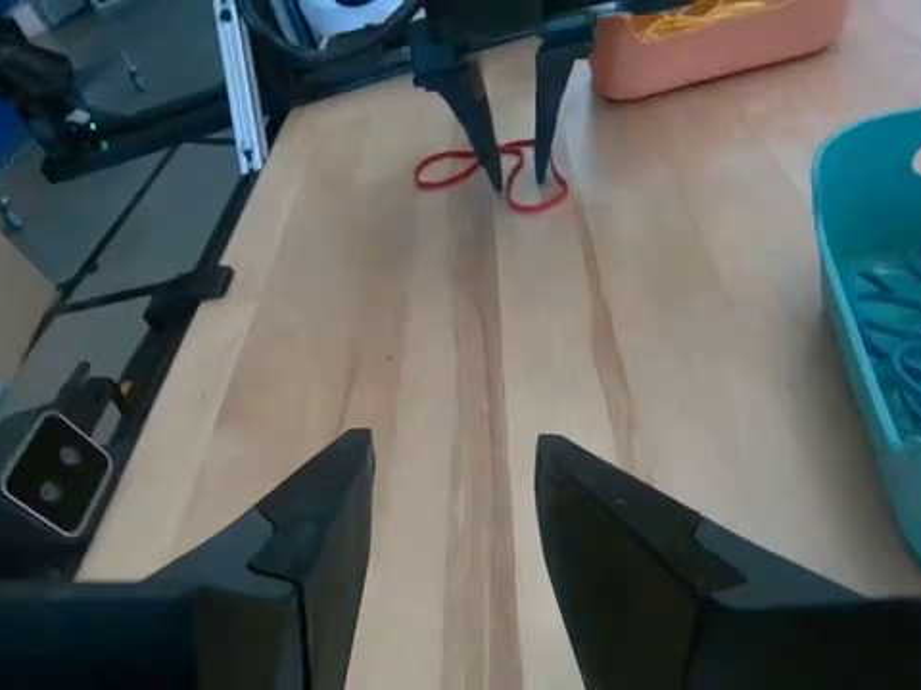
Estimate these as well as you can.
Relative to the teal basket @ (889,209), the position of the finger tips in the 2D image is lower.
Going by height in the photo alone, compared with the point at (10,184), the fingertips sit lower.
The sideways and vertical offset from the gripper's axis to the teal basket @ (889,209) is 16.0 cm to the right and 2.6 cm up.
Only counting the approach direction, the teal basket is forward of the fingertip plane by 12.2 cm.
